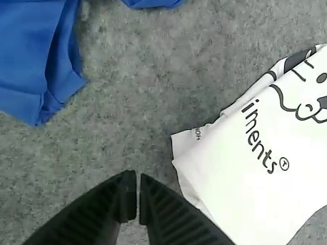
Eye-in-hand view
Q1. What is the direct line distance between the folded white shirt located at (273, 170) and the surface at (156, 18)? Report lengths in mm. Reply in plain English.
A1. approx 160 millimeters

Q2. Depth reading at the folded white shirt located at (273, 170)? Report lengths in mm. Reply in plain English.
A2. The camera is 279 millimeters from the folded white shirt located at (273, 170).

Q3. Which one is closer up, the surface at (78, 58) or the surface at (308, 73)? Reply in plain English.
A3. The surface at (78, 58) is closest.

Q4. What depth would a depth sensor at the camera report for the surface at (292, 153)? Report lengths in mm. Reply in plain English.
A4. Maybe 290 millimeters.

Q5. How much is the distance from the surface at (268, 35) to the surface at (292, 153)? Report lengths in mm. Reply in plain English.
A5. I'd say 106 millimeters.

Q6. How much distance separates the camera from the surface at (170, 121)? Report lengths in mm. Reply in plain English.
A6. It's about 248 millimeters away.

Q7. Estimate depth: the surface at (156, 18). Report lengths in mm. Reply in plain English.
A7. I'd say 228 millimeters.

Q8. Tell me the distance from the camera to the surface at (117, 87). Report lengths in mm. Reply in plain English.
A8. 224 millimeters from the camera.

